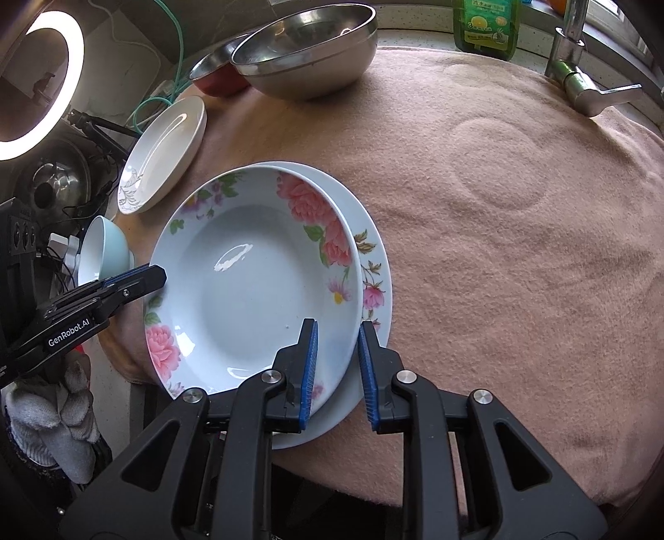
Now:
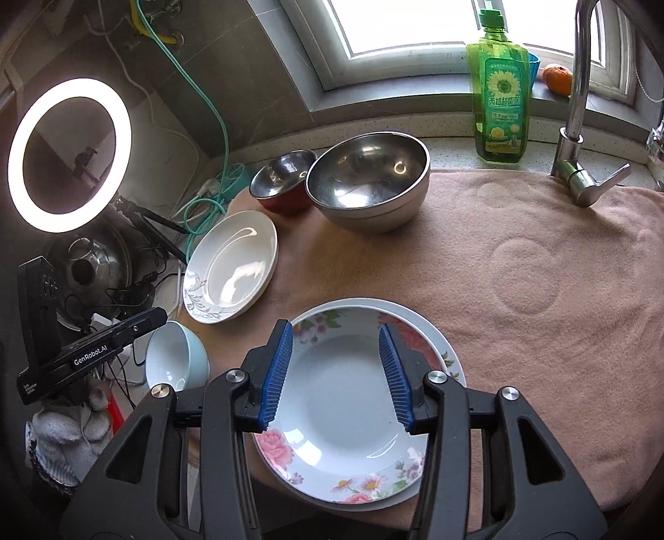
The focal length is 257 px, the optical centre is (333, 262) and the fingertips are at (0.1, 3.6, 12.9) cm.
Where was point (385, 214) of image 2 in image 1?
[307, 65]
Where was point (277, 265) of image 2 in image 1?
[202, 144]
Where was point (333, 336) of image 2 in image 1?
[229, 208]
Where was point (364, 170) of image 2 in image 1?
[305, 42]
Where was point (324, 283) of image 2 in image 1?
[242, 155]
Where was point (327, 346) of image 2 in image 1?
[223, 222]
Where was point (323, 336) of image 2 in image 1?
[219, 208]
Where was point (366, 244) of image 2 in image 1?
[298, 113]
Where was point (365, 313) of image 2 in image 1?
[265, 175]
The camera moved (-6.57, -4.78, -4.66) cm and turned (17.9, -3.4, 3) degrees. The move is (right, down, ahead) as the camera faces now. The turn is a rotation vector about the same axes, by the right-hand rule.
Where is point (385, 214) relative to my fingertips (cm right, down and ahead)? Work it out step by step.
Match in image 1: (307, 65)
Lens distortion: too large to triangulate
Estimated depth ~ 23.7 cm
Right of the camera ~ 4.9 cm
Down from the camera ~ -4.6 cm
Offset = (right, down, depth) - fingertips = (4.9, -4.6, 23.7) - (0.1, 3.6, 12.9) = (4.8, -8.2, 10.8) cm
Is that point where the fingertips would close? no
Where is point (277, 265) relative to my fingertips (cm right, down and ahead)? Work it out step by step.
Match in image 1: (202, 144)
Lens distortion: too large to triangulate
Estimated depth ~ 33.3 cm
Right of the camera = (x - centre x) * depth / focal length = (277 - 333) * 33.3 / 257 = -7.3 cm
Down from the camera = (y - centre y) * depth / focal length = (265 - 262) * 33.3 / 257 = 0.4 cm
Offset = (right, down, depth) - fingertips = (-7.3, 0.4, 33.3) - (0.1, 3.6, 12.9) = (-7.4, -3.2, 20.4) cm
Is that point where the fingertips would close? no
